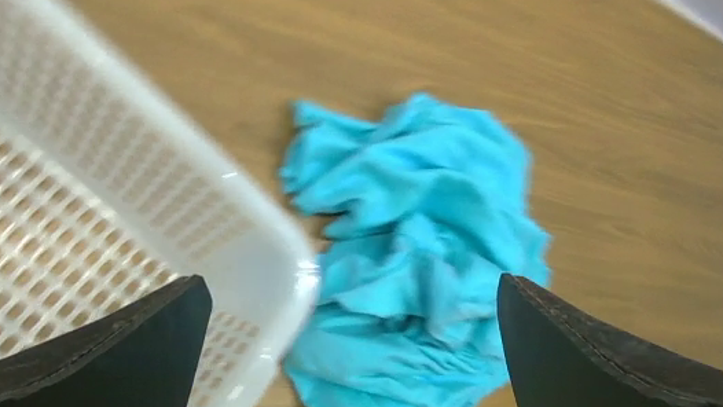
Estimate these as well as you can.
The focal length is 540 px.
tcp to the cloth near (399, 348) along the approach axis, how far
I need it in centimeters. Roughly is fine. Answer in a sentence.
In the pointing direction, the distance still to close between the jaws and the cloth is 9 cm.
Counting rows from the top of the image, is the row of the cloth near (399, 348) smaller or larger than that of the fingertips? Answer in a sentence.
The row number is larger for the cloth near (399, 348).
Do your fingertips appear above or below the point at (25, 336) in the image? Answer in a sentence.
In the image, the fingertips are above the point at (25, 336).
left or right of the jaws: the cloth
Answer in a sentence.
Compared with the jaws, the cloth is off to the right.
